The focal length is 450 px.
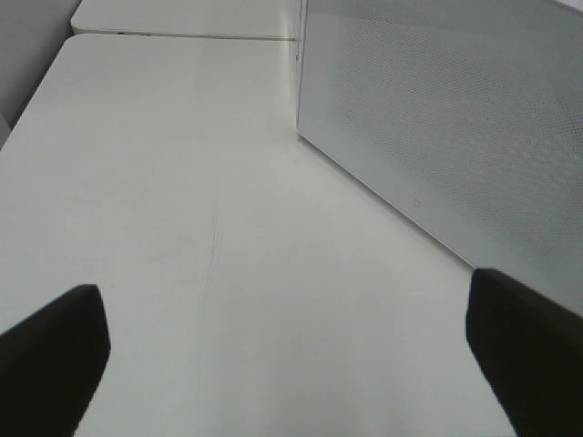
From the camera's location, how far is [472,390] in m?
0.352

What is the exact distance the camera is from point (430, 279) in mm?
418

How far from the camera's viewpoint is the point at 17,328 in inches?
3.71

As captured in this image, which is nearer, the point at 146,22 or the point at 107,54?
the point at 107,54

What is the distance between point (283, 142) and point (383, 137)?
0.471 ft

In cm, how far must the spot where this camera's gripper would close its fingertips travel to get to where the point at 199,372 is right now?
26.4

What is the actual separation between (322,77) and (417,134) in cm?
12.2

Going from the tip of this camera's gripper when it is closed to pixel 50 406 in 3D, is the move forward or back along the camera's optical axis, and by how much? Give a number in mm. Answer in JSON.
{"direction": "back", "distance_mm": 26}

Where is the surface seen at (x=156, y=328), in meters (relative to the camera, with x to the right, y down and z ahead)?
(-0.111, 0.108, 0.377)

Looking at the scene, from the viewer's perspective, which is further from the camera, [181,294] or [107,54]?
[107,54]

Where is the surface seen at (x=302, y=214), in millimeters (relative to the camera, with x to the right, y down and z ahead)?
(13, 16, 465)

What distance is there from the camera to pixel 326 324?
15.11 inches

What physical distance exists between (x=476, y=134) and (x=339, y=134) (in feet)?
0.532

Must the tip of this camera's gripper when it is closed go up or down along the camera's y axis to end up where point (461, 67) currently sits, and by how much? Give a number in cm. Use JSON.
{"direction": "up", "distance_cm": 13.0}

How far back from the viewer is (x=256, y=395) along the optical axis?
1.124 feet

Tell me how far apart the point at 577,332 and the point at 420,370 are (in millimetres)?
301

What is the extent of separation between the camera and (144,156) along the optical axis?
51.6 cm

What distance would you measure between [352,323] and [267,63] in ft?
1.364

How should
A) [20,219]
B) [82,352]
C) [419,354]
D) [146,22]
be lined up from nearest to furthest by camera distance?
[82,352] → [419,354] → [20,219] → [146,22]

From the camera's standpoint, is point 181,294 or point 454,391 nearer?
point 454,391

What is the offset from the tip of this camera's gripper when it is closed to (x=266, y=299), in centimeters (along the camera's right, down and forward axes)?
(-2.1, 5.7, 27.7)

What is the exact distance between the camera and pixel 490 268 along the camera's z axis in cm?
41.0

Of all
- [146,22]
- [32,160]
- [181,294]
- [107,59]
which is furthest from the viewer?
[146,22]

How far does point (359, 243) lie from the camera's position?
443mm

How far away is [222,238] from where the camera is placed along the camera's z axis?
44.0 cm

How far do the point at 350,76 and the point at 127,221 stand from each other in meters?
0.262

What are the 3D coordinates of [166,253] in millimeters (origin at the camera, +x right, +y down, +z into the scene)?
(-117, 52, 427)
